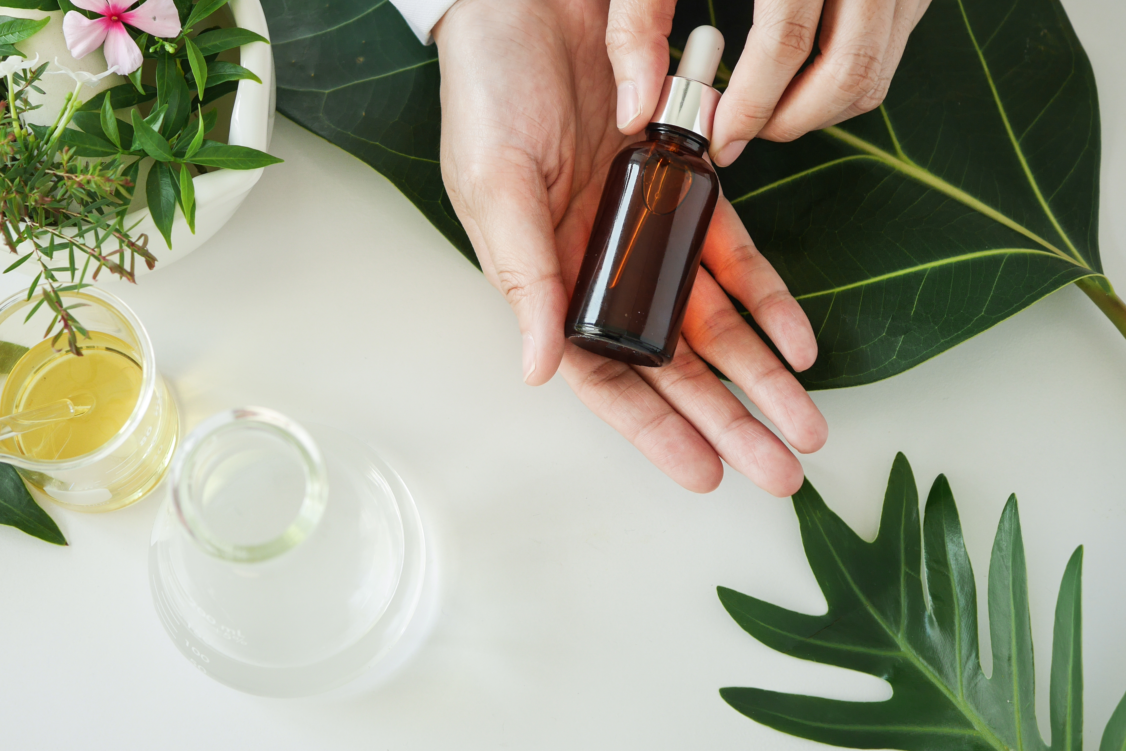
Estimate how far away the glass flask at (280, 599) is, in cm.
63.6
